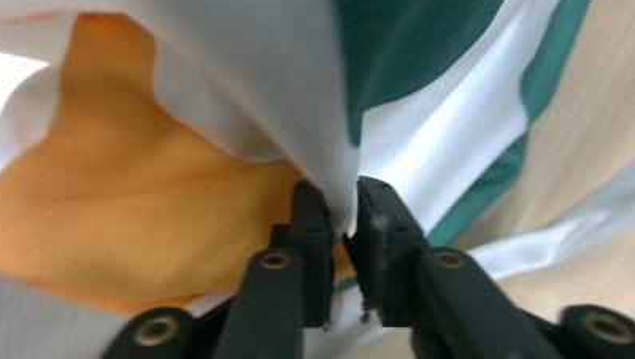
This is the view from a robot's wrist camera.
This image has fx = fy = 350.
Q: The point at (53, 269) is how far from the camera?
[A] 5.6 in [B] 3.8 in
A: [B]
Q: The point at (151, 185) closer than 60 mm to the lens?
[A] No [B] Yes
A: [A]
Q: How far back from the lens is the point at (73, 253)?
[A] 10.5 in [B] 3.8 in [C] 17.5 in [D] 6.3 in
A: [B]
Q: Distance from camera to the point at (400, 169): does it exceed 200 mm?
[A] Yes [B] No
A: [B]
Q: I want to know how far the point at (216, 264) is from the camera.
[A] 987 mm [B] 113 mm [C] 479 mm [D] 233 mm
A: [B]
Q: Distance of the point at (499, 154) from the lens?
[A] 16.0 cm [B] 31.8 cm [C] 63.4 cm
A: [A]
